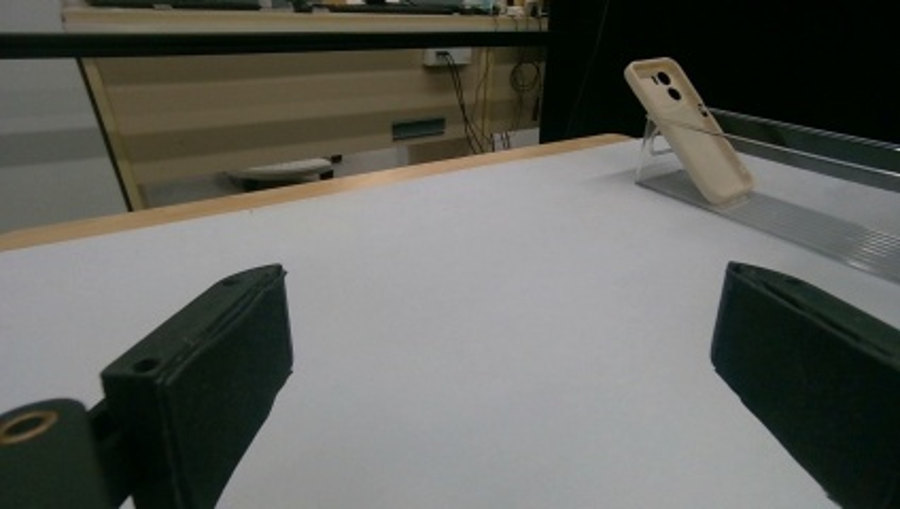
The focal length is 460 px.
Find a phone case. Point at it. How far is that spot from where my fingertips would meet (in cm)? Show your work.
Where the fingertips would meet: pixel (489, 285), depth ≈ 11.4 cm
Phone case: pixel (656, 79), depth ≈ 51.2 cm
Forward = object depth - fingertip depth = 51.2 - 11.4 = 39.8 cm
Right of the fingertips ≈ 22.0 cm
Down from the fingertips ≈ -20.3 cm
Total distance = sqrt(forward^2 + right^2 + down^2) = sqrt(39.8^2 + 22.0^2 + (-20.3)^2) = 49.8 cm
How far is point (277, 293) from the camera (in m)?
0.088
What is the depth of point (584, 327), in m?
0.272
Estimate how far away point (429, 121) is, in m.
1.634
